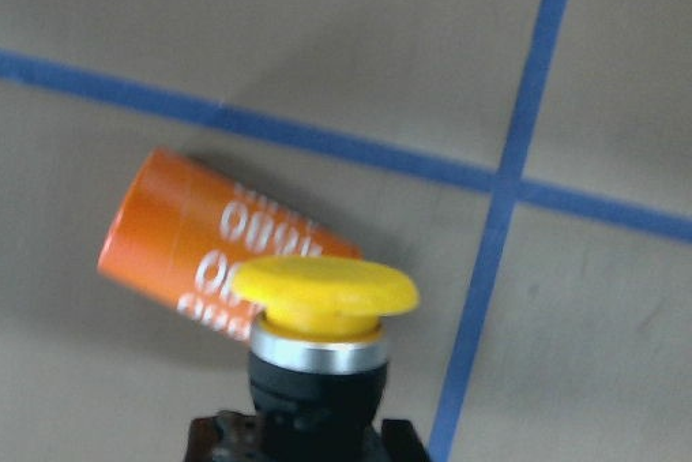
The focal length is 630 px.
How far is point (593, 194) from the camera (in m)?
0.254
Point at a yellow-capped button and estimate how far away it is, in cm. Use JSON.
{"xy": [318, 297], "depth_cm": 13.5}
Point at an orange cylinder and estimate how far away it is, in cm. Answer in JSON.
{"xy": [188, 222], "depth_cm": 19.9}
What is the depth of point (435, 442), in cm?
25.9
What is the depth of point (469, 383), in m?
0.258
